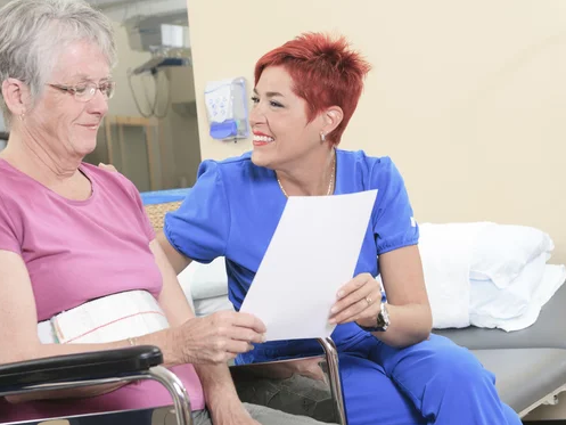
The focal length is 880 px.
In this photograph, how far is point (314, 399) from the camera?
1.74 m

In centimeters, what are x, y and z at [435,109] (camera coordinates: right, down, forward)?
(58, -39, 332)

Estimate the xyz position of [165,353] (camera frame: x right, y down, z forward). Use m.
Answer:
(-0.19, 0.22, 1.40)

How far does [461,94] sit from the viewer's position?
327cm

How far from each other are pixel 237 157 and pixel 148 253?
476 millimetres

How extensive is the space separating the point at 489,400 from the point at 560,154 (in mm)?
1626

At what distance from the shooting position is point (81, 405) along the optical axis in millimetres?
1438

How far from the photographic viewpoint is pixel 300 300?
4.96 ft

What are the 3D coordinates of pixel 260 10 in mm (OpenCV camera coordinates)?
(-94, -831, 3622)

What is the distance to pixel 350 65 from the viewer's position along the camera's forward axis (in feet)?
6.52

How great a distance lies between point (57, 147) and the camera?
5.01ft

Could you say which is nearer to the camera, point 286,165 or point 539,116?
point 286,165

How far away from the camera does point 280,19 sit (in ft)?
11.8

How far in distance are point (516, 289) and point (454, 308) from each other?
206 mm

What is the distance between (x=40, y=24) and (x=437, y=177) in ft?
6.93

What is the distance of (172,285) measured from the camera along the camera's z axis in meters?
1.70

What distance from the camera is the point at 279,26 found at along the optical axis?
11.8 ft

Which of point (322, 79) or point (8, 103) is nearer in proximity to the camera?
point (8, 103)

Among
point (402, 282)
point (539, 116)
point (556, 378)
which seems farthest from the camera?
point (539, 116)

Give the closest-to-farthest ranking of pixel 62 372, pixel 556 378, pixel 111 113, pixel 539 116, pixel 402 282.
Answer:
pixel 62 372, pixel 402 282, pixel 556 378, pixel 539 116, pixel 111 113

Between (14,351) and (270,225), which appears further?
(270,225)

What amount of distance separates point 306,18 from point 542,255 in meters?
1.34

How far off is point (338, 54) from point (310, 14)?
64.3 inches
